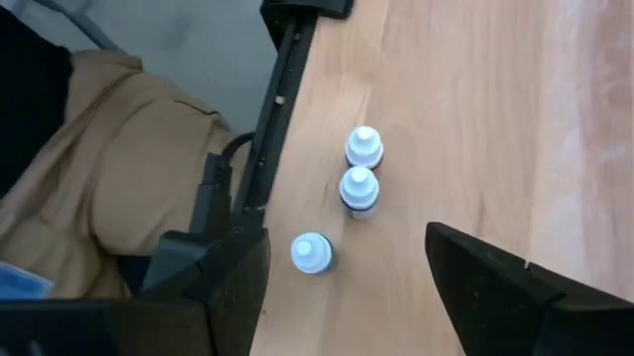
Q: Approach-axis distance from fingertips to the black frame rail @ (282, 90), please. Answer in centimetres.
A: 11.5
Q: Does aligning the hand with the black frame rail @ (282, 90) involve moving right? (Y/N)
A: N
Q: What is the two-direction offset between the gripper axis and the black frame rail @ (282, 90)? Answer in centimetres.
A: left: 3.3, then up: 3.7
